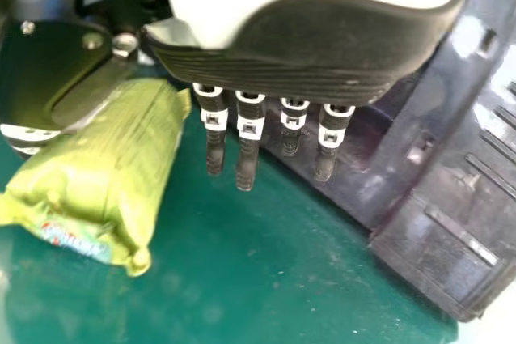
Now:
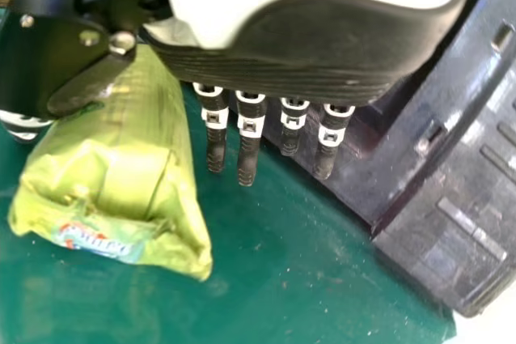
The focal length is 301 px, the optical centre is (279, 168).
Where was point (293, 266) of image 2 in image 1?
[286, 269]
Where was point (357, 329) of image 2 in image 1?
[342, 327]
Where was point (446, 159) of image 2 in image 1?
[435, 167]
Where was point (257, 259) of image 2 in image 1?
[252, 261]
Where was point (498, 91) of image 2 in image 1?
[482, 100]
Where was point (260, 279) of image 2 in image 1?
[253, 279]
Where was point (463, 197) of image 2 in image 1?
[452, 204]
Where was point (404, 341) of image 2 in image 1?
[393, 340]
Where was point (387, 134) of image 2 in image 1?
[381, 145]
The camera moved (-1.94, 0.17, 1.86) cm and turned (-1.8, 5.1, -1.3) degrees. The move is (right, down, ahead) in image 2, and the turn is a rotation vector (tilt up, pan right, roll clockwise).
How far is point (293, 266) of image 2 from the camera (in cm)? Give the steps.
Match in image 1: (286, 269)
Lens distortion: small
Without the rotation = (286, 269) rotated by (1.8, -5.1, 1.3) degrees = (257, 259)
Parallax in x = 257 - 293 = -36 px
Pixels from centre = 257 - 279 = -22 px
Depth = (focal length · move right - pixels from centre · move ahead) / parallax = (301 · (-1.94) - (-22) · 1.86) / (-36) = (-583.94 - (-40.92)) / (-36) = -543.02 / (-36) = 15.1 cm
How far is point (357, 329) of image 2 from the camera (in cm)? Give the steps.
Match in image 1: (342, 327)
Lens distortion: too large to triangulate
Depth by eye ≈ 13.5 cm
